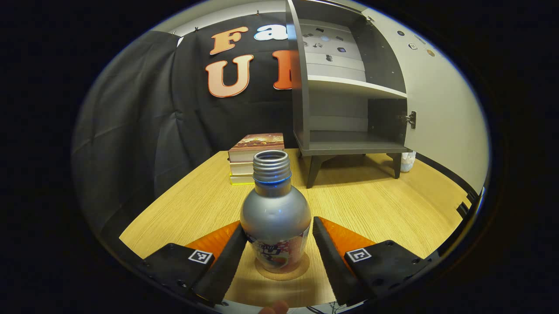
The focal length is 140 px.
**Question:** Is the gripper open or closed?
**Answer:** The gripper is open, with its two jaws apart.

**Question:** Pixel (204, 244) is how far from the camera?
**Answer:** 8.4 centimetres

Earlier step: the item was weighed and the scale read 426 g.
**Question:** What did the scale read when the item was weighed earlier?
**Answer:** It read 426 g

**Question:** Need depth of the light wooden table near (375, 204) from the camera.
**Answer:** 28.5 centimetres

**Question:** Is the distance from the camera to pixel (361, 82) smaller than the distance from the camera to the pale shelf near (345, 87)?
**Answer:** yes

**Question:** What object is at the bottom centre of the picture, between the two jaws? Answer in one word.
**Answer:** Bottle

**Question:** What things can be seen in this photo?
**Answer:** A silver bottle, a stack of books, a grey cabinet, large letters on a black cloth, a wooden table and a gripper are in view.

